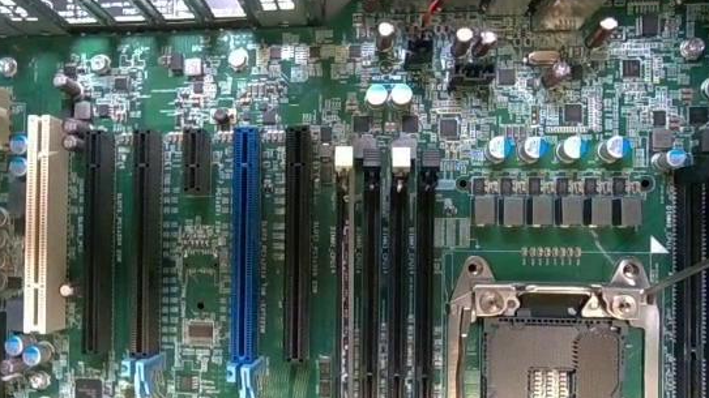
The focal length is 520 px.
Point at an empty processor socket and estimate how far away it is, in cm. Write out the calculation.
Position in the image: (551, 385)
Endpoints: (486, 395), (614, 397)
Span in pixels = √((614 - 486)² + (397 - 395)²) = 128 px
Actual span ≈ 4.7 cm
Distance = focal length · actual span / span in pixels = 520 · 4.7 / 128 = 19.1 cm
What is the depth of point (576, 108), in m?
0.193
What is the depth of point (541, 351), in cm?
19.2
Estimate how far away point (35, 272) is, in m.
0.200
